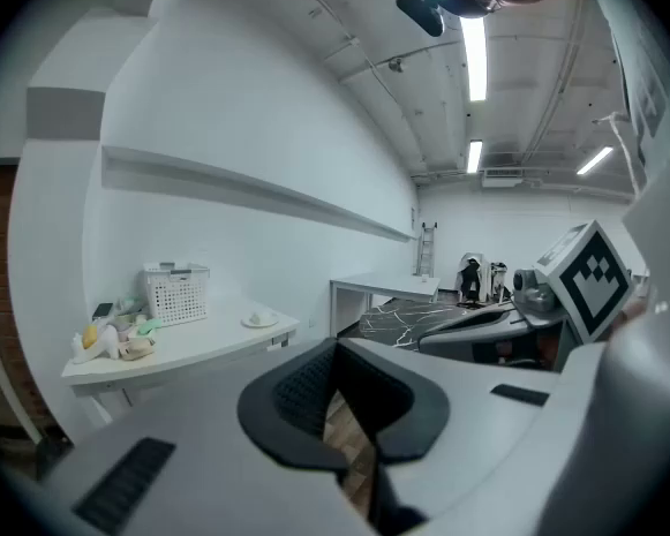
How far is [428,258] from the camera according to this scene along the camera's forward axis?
445.7cm

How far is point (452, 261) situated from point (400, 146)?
3.108m

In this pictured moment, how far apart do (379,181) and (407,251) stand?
2.286 metres

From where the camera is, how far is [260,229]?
1129 mm

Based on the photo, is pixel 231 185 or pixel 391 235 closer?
pixel 231 185

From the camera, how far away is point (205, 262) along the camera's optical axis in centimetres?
86.7

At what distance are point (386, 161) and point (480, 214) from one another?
10.108 ft

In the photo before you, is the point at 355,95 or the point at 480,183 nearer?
the point at 355,95

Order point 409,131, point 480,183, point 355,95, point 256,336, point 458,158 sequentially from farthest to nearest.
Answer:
1. point 480,183
2. point 458,158
3. point 409,131
4. point 355,95
5. point 256,336

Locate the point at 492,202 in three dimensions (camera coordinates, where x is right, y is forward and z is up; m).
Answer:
(4.051, 3.326, 1.594)

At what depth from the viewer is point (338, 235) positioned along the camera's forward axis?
186.6cm

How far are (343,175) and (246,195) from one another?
3.254 feet

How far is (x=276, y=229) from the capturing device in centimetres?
123.7

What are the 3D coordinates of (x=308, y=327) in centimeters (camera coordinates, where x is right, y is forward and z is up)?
(-24.6, 158.6, -56.2)

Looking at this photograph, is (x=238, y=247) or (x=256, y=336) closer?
(x=256, y=336)

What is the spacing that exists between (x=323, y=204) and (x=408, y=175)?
11.086ft

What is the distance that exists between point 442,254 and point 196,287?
500.7 cm

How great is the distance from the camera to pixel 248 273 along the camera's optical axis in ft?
3.584

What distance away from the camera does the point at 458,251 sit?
13.000 ft

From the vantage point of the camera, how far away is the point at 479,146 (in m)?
1.898

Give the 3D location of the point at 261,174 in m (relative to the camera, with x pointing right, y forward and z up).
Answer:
(-0.448, 0.914, 0.556)

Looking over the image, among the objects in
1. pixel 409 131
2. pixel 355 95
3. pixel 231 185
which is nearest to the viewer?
pixel 231 185

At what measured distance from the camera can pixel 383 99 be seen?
168.4 centimetres
